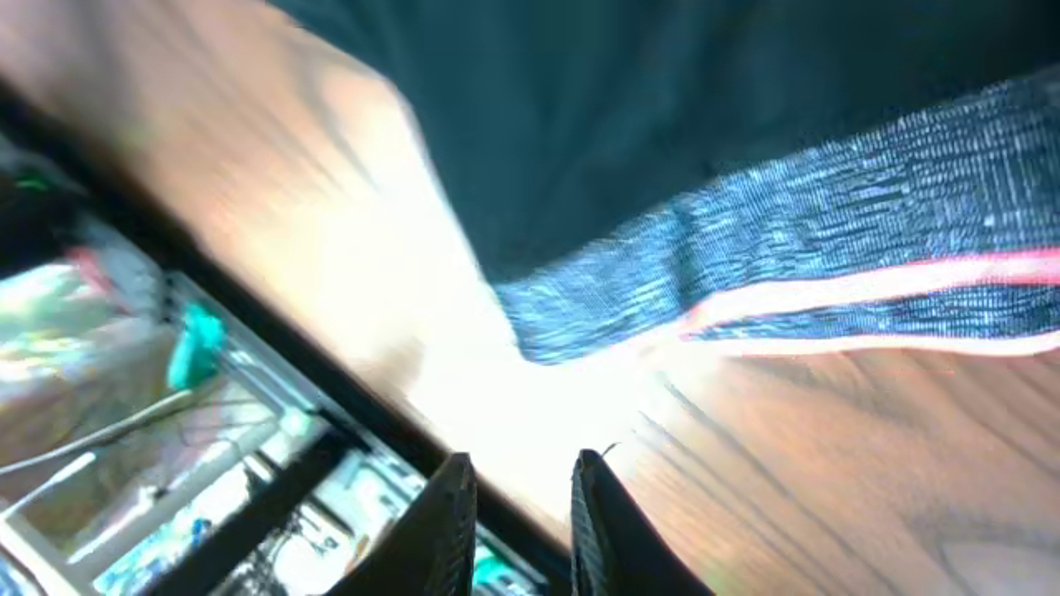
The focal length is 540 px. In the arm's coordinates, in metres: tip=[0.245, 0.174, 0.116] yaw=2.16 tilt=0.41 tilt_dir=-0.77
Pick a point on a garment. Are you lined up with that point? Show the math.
Garment: at (698, 149)
Where the gripper would land: (637, 281)
Gap right in the image ≈ 0.011 m
Gap up in the image ≈ 0.040 m
Image right, in the arm's axes = (cos(yaw), sin(yaw)) = (cos(2.16), sin(2.16)) = (-0.556, 0.831)
Image up, in the arm's axes = (-sin(yaw), cos(yaw)) = (-0.831, -0.556)
Move = gap right * image right + gap up * image up = 0.011 * (-0.556, 0.831) + 0.040 * (-0.831, -0.556) = (-0.039, -0.013) m
New position = tip + move = (0.245, 0.174) + (-0.039, -0.013) = (0.206, 0.161) m
Distance to move = sqrt((-0.039)^2 + (-0.013)^2) = 0.041 m
Lined up (within 0.02 m)? 0.041 >= 0.02, so no
